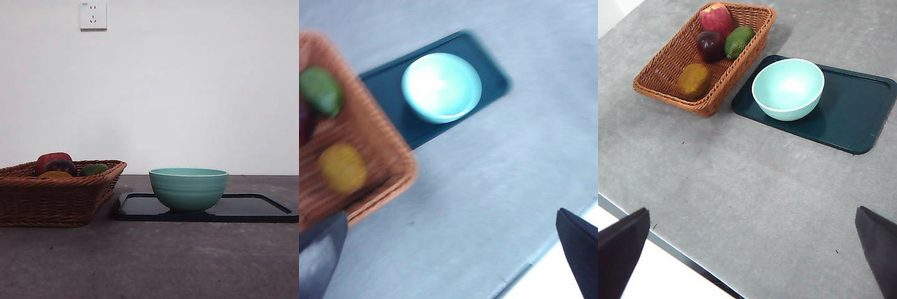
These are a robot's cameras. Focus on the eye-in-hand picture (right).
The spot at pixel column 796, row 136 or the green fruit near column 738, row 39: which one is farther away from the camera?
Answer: The green fruit near column 738, row 39 is further away.
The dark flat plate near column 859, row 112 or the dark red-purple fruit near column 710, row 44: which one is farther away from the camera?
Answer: The dark red-purple fruit is further away.
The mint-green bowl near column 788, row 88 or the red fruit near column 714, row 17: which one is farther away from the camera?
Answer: The red fruit is further away.
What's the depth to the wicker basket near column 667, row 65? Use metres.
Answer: Roughly 0.601 m.
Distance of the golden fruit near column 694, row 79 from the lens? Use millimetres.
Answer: Its depth is about 532 mm.
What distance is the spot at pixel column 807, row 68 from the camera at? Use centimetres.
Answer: 48.1 cm, roughly.
